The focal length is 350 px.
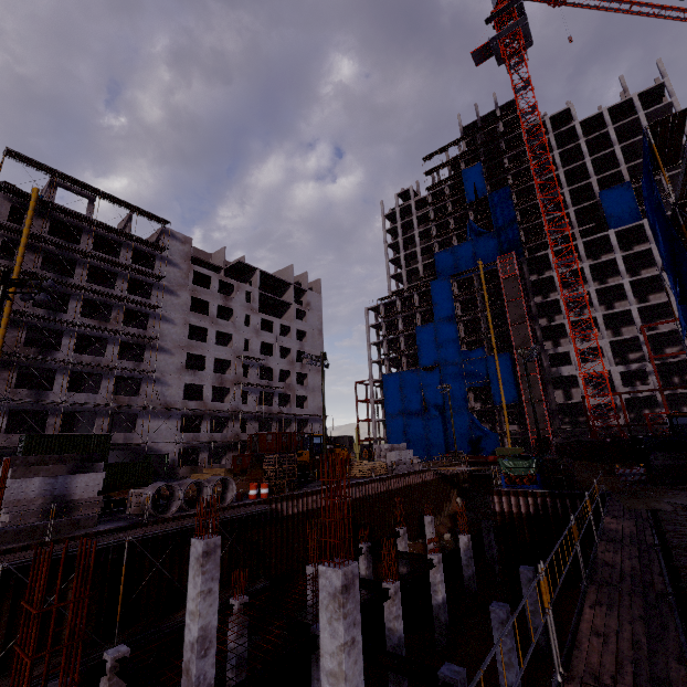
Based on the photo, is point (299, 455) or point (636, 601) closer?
point (636, 601)

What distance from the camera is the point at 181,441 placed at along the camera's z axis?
43.6 metres

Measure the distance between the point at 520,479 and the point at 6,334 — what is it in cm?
4487

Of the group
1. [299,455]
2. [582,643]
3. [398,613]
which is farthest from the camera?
[299,455]

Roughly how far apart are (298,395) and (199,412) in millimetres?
21500

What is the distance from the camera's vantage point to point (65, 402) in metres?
33.9

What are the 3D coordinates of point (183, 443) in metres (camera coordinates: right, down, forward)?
(-18.82, 11.84, 42.03)

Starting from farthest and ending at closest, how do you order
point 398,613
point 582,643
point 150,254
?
point 150,254, point 398,613, point 582,643

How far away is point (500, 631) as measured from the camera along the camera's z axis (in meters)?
13.7

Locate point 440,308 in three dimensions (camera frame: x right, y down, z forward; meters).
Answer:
(17.76, -6.33, 64.51)

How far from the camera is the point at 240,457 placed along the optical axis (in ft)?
149

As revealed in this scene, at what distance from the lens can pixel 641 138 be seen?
5549 centimetres

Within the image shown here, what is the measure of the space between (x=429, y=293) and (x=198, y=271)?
141 ft

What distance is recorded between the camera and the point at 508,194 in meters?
64.7

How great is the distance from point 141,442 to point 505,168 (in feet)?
242

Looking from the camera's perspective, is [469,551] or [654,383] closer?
[469,551]

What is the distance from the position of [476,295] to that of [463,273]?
5.67 metres

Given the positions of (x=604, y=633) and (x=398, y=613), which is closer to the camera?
(x=604, y=633)

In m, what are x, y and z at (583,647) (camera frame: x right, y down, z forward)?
(3.80, 4.81, 5.60)

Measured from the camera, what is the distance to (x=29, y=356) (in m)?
32.5

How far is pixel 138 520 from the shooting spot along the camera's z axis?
1813 cm

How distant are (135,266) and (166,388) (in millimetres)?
14878

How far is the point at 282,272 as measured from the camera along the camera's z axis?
224 feet
